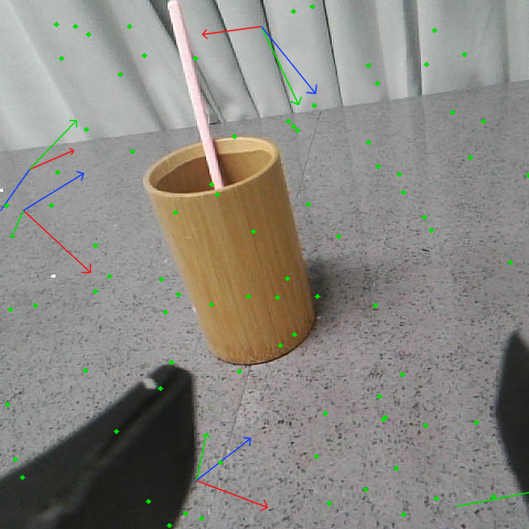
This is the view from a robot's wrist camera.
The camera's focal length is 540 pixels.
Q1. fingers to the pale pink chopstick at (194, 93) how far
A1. ~26.8 cm

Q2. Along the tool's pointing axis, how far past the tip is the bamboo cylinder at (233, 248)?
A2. ~19.6 cm

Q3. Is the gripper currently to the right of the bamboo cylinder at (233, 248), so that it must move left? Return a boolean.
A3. true

